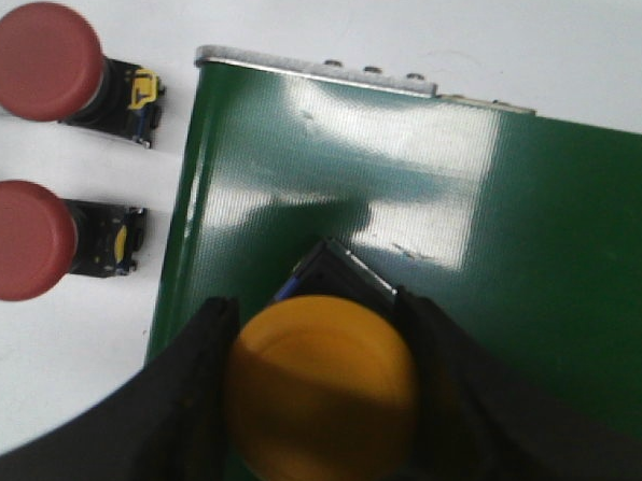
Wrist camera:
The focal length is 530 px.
Straight-line distance, the glossy green conveyor belt at column 486, row 246 to the white table at column 75, row 364 in centimetres? Number only.
Answer:
18.5
Estimate depth: the surface at column 547, row 46. Answer in centimetres. Number only.
Answer:
23.7
Which is closer to the camera if you compare the glossy green conveyor belt at column 486, row 246 and the yellow push button at column 322, row 393?
Answer:
yellow push button
Measure how far the surface at column 44, row 128 and the yellow push button at column 322, row 393 are from each other. Answer in centimetres. Number only.
Answer:
20.0
distance camera the white table at column 75, row 364
Answer in centimetres. Number only.
Answer:
24.1
Quick one: depth of the surface at column 40, row 72 in centimetres? Number only.
Answer:
16.4
